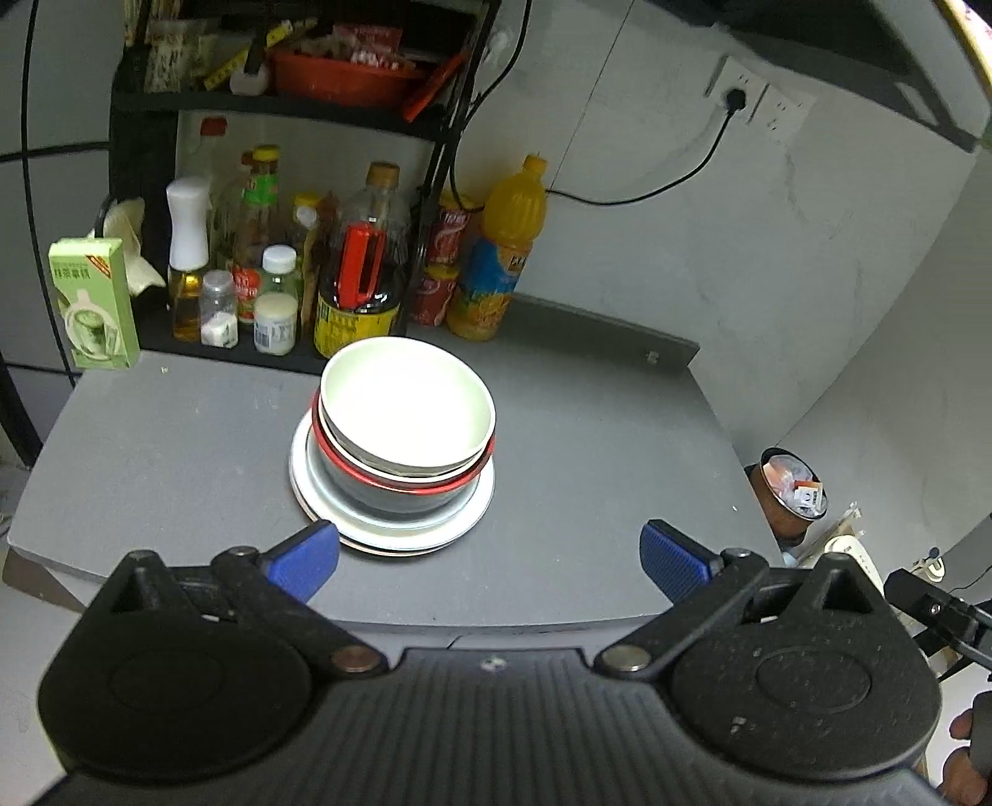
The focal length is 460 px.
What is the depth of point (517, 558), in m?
0.438
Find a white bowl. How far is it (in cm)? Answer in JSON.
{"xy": [407, 407], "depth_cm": 37.9}
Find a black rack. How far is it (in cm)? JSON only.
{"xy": [279, 112], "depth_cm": 32.5}
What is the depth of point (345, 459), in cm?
32.8
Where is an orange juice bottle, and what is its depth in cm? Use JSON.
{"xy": [500, 255], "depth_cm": 56.6}
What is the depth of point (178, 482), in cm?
36.3
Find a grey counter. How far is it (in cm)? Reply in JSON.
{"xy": [589, 434], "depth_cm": 60.9}
